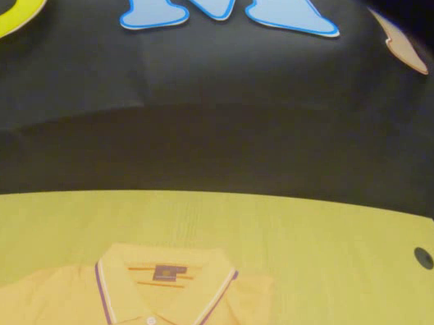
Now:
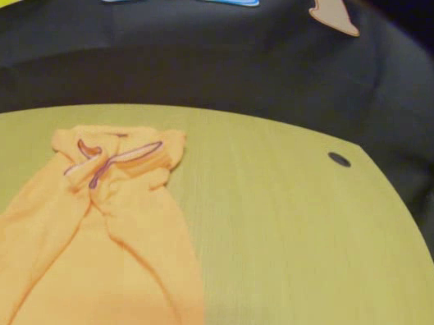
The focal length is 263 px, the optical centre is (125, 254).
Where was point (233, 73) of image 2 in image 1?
[312, 144]
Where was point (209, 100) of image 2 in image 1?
[282, 182]
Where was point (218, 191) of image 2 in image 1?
out of view
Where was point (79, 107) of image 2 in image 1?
[114, 193]
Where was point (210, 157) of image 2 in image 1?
[306, 309]
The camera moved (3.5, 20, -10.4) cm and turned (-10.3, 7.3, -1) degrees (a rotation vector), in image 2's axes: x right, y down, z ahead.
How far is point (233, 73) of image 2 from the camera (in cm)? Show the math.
Same point in image 1: (312, 144)
Lens distortion: too large to triangulate
Estimated depth ~ 42.5 cm
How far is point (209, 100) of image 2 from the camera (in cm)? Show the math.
Same point in image 1: (282, 182)
Lens distortion: too large to triangulate
Estimated depth ~ 50.5 cm
